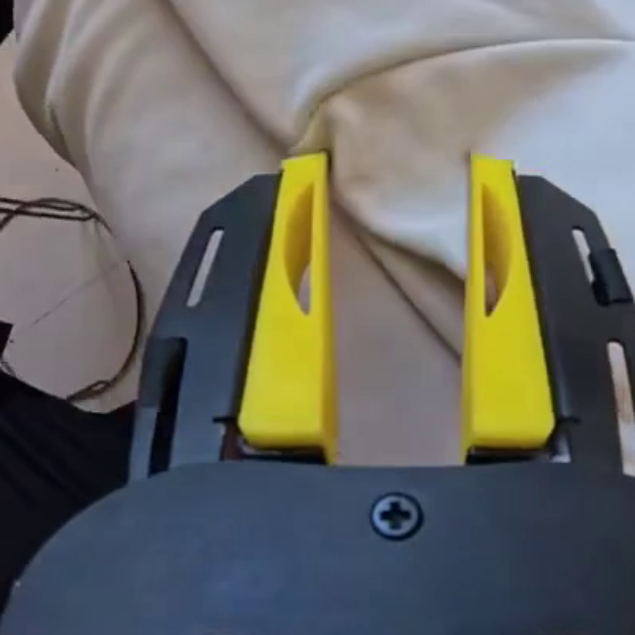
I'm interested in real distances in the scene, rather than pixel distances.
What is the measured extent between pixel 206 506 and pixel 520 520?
0.039 meters

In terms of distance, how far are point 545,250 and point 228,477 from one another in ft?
0.229

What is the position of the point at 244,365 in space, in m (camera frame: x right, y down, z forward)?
(-0.012, 0.008, 0.077)

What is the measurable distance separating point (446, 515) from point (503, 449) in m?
0.018

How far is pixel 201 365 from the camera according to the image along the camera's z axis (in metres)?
0.077

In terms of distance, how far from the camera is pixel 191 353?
79 millimetres

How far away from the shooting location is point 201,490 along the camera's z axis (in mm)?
59

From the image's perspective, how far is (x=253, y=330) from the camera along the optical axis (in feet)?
0.267

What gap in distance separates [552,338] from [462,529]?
0.037 metres

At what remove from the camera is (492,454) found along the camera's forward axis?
6.6 centimetres

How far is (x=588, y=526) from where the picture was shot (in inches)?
1.88

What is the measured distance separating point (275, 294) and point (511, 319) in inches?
1.69

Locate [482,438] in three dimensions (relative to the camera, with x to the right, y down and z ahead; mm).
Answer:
(24, 19, 65)

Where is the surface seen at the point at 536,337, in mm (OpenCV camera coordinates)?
(37, 5, 71)

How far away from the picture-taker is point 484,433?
6.5 centimetres

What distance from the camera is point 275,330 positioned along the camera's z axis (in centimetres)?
8.0

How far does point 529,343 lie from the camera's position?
71mm
